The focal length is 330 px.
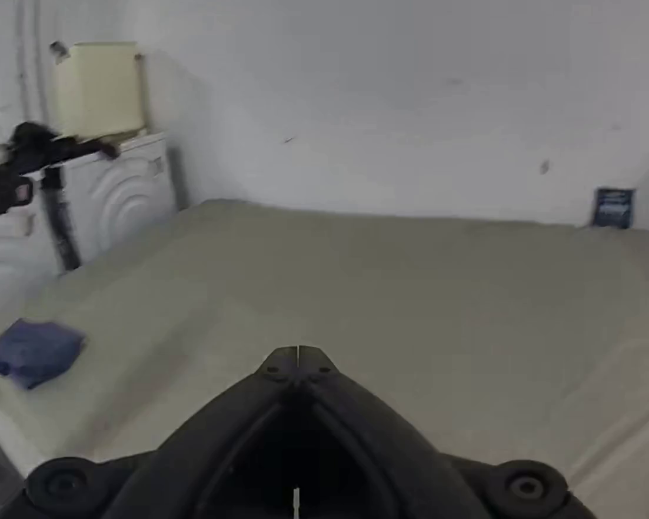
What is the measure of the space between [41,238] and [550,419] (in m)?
1.415

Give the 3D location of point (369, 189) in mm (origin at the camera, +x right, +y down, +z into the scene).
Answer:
(175, -262, 1246)

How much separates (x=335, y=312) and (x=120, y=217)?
3.359 feet

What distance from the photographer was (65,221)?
3.257 ft

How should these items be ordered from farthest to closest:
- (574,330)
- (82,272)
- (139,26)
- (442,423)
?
(139,26)
(82,272)
(574,330)
(442,423)

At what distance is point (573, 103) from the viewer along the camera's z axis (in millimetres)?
831

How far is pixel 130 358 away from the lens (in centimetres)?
58.0

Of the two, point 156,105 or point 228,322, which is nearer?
point 228,322

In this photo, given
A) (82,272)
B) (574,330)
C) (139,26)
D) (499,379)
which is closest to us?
(499,379)

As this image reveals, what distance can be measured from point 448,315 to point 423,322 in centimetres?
5.7

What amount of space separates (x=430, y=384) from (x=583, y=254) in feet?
2.201

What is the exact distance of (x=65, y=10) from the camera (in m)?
1.223

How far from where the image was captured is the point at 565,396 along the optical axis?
429 millimetres

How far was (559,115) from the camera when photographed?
0.872m

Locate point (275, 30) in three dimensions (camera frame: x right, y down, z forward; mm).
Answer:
(-184, -883, 1077)

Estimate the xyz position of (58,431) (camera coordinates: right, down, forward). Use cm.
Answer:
(-43.8, 31.9, 40.7)

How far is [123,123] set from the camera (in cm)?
129.4

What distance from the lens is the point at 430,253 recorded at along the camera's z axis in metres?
0.906

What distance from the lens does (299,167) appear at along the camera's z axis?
131.5cm

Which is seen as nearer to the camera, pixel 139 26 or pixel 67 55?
pixel 67 55

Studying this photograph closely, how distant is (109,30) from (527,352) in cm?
232.1

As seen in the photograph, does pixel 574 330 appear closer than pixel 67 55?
Yes

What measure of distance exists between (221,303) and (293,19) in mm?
1054
